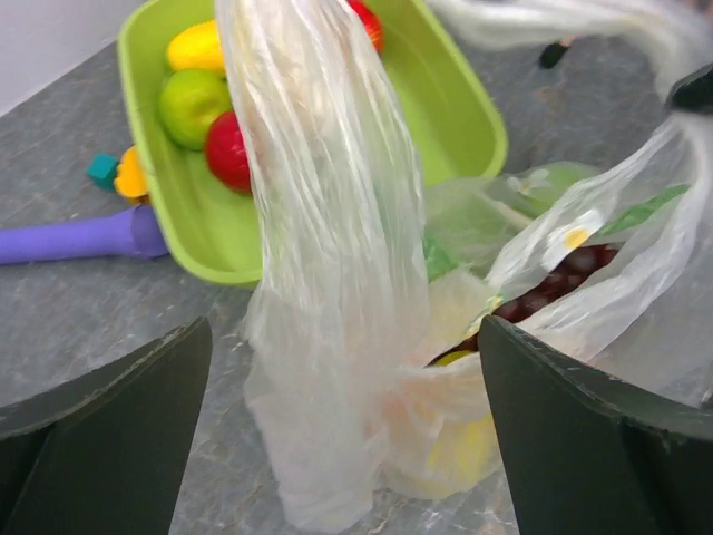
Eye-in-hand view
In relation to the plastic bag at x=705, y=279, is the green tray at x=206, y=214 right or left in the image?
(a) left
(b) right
(a)
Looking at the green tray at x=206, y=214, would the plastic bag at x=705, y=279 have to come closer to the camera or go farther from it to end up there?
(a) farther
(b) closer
(a)
